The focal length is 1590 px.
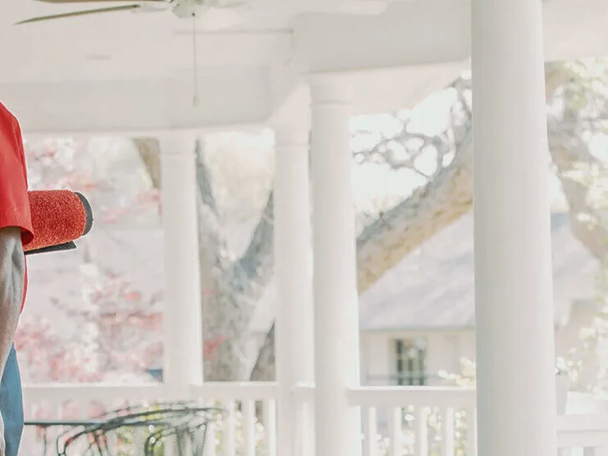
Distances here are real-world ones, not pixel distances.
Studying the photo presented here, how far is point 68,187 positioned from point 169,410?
27.5 feet

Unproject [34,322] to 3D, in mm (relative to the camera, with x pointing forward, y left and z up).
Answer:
(15387, 2626, -927)

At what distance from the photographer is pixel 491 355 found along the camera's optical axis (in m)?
4.40

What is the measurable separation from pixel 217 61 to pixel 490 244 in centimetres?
437

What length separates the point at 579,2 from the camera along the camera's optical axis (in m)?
5.84

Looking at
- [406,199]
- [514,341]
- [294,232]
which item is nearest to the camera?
[514,341]

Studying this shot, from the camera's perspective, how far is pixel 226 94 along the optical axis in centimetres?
877

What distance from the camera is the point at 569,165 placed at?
13.2 m

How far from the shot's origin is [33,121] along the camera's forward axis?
882 cm

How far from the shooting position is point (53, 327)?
15.7 m

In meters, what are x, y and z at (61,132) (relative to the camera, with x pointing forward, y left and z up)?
(8.88, 1.37, 0.54)

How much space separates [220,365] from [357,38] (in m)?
7.76

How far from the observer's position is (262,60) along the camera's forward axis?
857 centimetres

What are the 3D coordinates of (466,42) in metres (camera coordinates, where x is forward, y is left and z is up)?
(7.01, -0.70, 0.81)

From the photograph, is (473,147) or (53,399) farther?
(53,399)

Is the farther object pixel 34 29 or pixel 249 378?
pixel 249 378

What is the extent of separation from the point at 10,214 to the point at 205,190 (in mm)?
12248

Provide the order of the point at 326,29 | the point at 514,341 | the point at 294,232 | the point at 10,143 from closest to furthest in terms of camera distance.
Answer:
the point at 10,143 → the point at 514,341 → the point at 326,29 → the point at 294,232

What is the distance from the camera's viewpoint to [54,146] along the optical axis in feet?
49.4

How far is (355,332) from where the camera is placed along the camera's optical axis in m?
7.60

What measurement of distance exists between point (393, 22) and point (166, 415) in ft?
7.37

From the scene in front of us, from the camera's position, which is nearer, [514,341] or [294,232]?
[514,341]

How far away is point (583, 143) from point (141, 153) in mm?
3950
